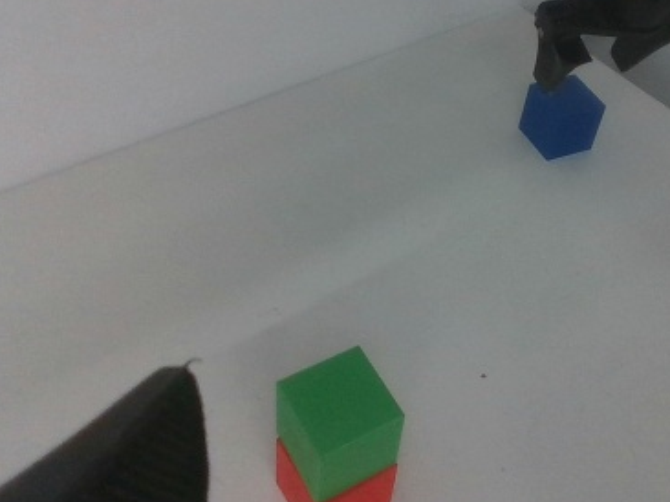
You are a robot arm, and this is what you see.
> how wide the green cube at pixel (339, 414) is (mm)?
60 millimetres
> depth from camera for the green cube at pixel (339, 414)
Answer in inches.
16.6 inches
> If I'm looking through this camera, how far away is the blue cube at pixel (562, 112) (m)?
0.718 metres
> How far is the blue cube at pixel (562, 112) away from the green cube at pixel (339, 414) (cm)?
38.6 centimetres
